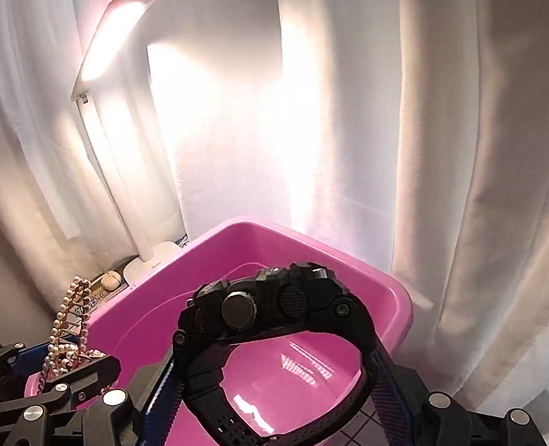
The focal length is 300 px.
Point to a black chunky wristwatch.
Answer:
(266, 309)

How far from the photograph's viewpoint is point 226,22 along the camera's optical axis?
0.29 metres

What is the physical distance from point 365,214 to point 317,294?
8.24 inches

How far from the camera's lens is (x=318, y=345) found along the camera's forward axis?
1.319ft

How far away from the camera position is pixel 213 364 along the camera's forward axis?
0.10 m

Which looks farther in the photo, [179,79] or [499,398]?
[179,79]

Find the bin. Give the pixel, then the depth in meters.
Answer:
[397, 297], 0.252 meters

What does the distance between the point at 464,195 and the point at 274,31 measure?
26.4 cm

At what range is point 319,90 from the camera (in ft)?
0.76

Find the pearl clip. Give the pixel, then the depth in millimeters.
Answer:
(68,332), 158 millimeters

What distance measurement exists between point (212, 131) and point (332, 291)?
0.33m

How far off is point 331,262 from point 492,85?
23.4 centimetres

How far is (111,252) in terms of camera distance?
598 mm

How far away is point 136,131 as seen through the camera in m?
0.53

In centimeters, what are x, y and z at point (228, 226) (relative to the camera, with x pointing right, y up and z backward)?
(-5.8, -0.4, -37.3)

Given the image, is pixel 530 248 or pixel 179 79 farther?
pixel 179 79

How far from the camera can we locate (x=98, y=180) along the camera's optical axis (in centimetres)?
50.1

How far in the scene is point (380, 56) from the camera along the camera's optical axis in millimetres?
190

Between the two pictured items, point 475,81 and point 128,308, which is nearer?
point 475,81

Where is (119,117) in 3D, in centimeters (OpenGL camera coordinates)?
(-28.3, 20.6, -48.2)
